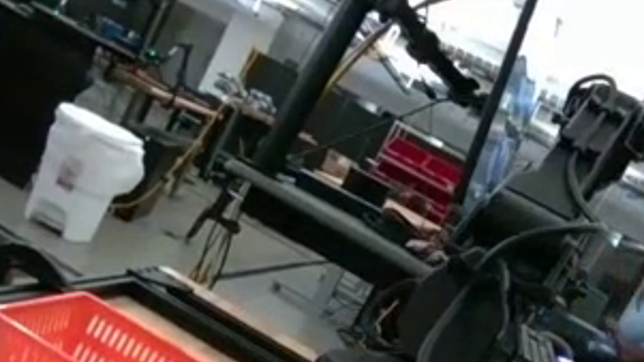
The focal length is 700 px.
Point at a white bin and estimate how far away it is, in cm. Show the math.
Position in the image: (88, 172)
Opposite edges: (57, 227), (110, 122)
Size in pixels = √((110 − 57)² + (227 − 122)²) = 118 px
True size ≈ 63.5 cm
Depth = focal length × true size / size in pixels = 700 × 63.5 / 118 = 376.7 cm
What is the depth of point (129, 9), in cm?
424.7
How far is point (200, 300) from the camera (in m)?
0.797
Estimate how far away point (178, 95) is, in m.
4.514
